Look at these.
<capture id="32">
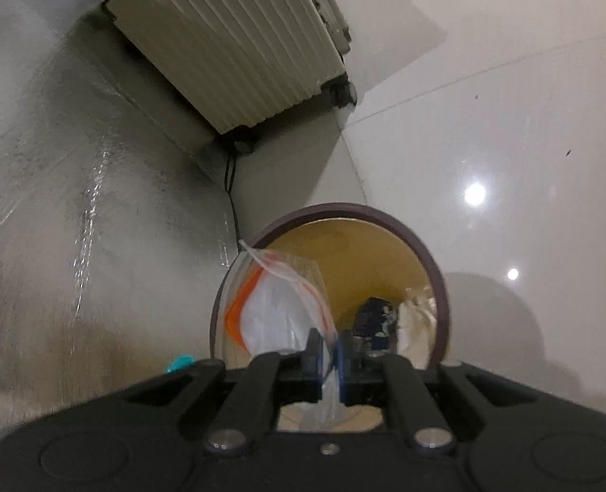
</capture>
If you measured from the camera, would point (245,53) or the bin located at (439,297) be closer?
The bin located at (439,297)
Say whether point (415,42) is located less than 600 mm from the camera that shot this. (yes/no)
No
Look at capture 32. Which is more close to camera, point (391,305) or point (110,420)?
Point (110,420)
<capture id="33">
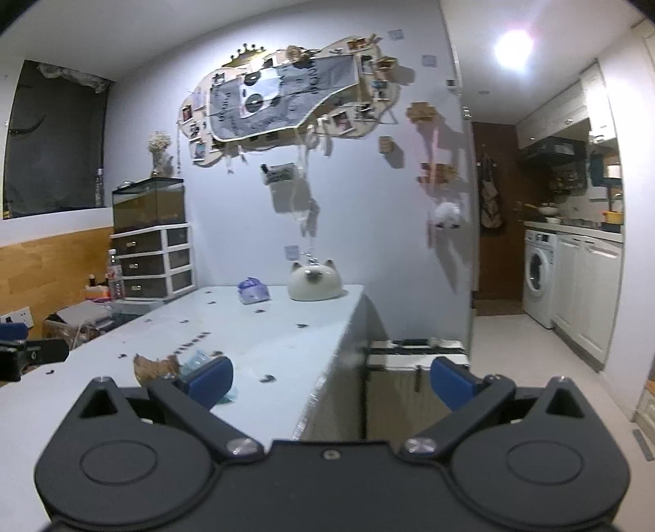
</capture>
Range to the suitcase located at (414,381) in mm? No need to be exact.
~924 mm
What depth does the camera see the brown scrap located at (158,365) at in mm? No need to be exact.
~475 mm
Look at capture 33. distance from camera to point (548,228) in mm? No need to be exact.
~2131 mm
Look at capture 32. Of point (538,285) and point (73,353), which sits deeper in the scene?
Point (538,285)
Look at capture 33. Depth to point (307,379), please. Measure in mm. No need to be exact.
~495 mm
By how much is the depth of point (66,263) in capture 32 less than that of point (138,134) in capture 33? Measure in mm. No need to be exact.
850 mm
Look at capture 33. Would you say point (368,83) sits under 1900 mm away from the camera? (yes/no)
Yes
